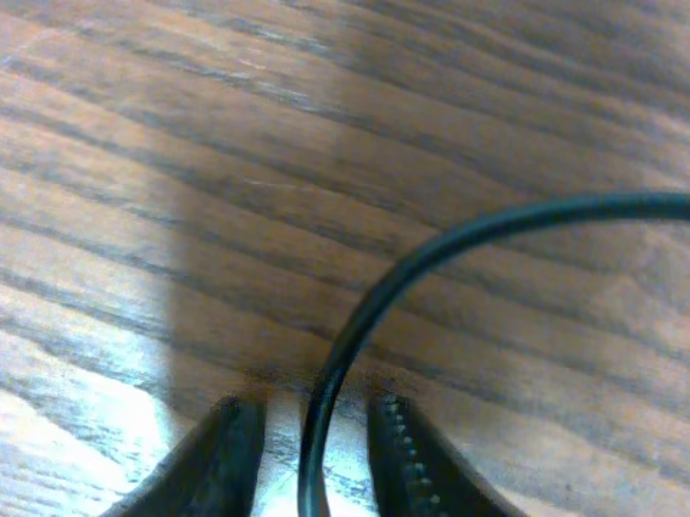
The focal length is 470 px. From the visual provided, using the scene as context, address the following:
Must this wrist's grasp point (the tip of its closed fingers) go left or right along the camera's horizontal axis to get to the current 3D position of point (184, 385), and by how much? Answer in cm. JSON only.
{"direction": "left", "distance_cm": 2.7}

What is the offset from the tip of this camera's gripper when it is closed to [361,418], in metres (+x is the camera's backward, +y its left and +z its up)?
(-0.003, -0.010, 0.000)

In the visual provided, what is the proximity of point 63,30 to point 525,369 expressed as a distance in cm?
11.4

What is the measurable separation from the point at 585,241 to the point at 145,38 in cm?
9.5

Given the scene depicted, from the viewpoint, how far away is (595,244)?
9.6cm

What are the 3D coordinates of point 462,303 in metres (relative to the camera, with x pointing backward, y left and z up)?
(-0.096, -0.024, -0.009)

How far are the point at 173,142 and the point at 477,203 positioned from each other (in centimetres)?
6.1

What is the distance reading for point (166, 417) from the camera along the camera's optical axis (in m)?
0.096

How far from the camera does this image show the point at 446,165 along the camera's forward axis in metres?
0.093

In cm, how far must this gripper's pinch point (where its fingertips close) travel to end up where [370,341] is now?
2.1

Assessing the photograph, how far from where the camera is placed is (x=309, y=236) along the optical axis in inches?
3.66

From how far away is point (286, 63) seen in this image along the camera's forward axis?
0.088 m

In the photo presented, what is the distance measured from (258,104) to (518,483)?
0.315 ft

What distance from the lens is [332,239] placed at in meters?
0.093

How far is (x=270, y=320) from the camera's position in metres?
0.095

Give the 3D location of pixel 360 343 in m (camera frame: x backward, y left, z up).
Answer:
(-0.096, -0.003, -0.017)

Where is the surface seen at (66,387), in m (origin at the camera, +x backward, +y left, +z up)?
(-0.094, 0.058, -0.027)

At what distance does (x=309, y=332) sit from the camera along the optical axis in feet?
0.312

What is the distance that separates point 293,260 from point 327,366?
0.023 m

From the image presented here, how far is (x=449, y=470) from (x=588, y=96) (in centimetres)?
7.4

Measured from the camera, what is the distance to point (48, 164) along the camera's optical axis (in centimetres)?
8.8
